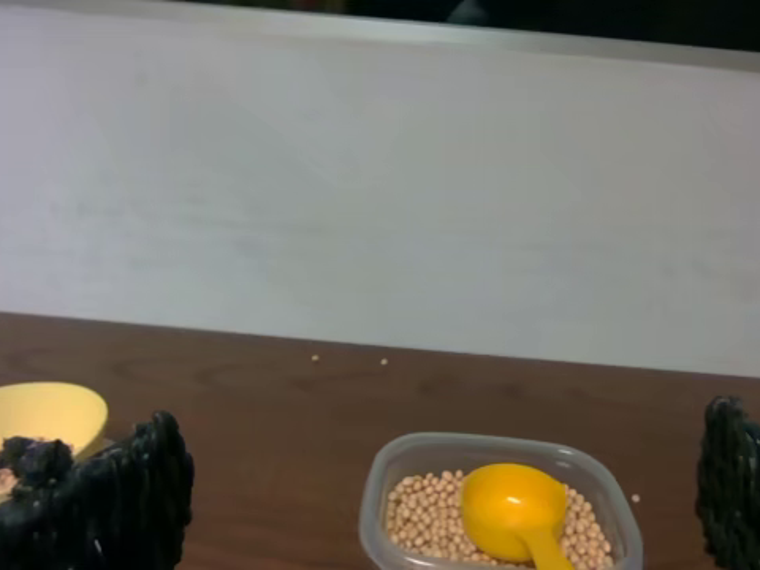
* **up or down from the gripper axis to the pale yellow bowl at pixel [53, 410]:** down
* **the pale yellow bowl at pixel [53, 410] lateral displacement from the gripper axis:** 26.3 centimetres to the left
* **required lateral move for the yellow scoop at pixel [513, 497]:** right
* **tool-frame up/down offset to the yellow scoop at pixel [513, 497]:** 17.9 centimetres down
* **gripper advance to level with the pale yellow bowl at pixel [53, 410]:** 20.7 centimetres
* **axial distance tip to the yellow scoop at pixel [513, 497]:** 15.9 centimetres
